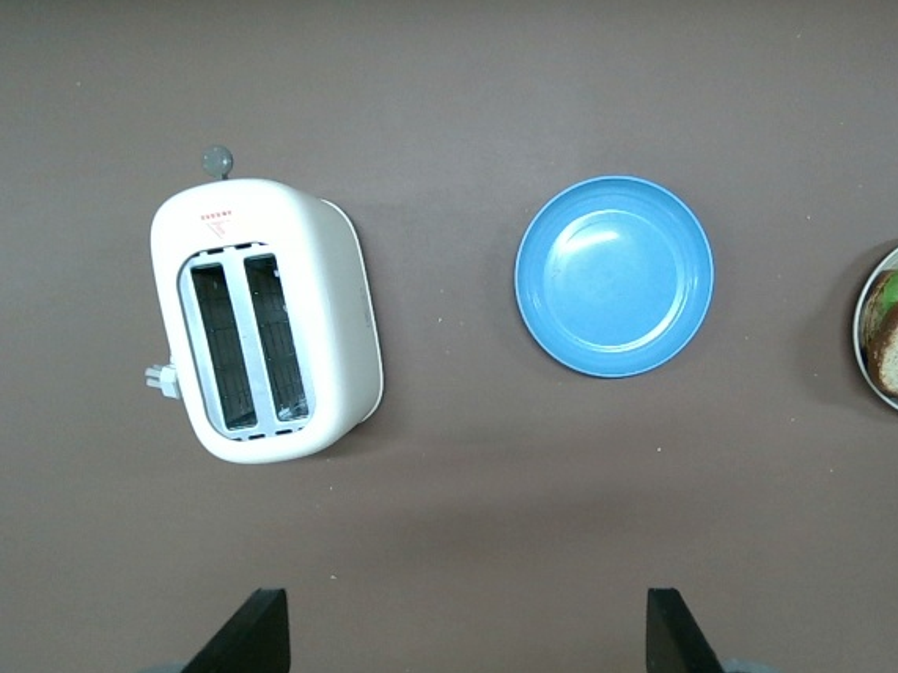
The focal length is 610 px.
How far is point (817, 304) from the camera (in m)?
0.636
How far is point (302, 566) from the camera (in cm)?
66.3
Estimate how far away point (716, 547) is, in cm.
66.8
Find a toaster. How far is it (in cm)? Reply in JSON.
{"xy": [274, 371], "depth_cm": 48.6}
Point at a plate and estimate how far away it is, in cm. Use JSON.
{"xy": [614, 274], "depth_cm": 62.2}
